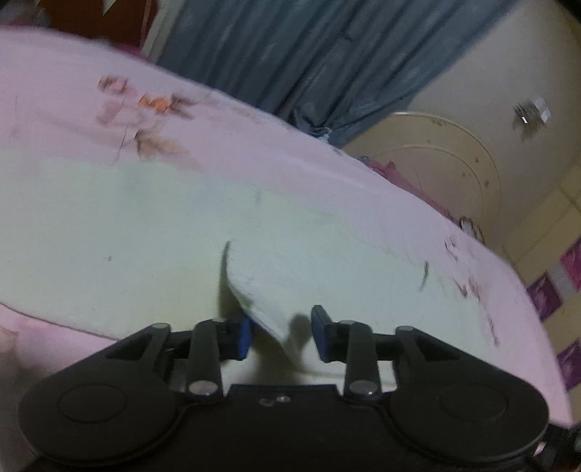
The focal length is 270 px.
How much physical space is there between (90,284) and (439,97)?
1796 mm

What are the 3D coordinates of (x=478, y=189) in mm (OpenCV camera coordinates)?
(1482, -376, 1734)

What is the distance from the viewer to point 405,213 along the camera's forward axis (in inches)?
17.06

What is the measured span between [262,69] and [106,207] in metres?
1.340

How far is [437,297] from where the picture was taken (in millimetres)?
302

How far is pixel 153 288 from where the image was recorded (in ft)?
0.415

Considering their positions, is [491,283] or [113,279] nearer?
[113,279]

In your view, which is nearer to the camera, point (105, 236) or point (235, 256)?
point (105, 236)

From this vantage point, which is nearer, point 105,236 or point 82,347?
point 82,347

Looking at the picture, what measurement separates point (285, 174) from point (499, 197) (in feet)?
7.701

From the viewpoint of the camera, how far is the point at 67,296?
0.094 metres

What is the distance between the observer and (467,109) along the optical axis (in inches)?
52.82

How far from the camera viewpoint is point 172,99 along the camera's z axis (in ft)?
0.846

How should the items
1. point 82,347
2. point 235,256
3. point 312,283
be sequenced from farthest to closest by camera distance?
1. point 312,283
2. point 235,256
3. point 82,347

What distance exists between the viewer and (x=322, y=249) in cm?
23.2

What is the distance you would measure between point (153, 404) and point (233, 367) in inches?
2.96

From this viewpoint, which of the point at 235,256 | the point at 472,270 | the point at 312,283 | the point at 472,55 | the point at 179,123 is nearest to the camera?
the point at 235,256

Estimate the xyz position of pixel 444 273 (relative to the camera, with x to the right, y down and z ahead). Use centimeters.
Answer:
(24.3, 5.7, 37.3)

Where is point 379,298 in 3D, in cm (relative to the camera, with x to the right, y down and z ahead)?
(8.1, 5.6, 23.1)

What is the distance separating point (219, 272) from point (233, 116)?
0.236 meters

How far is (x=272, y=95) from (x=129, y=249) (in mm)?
1373

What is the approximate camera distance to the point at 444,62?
44.85 inches

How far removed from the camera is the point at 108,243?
0.414 feet
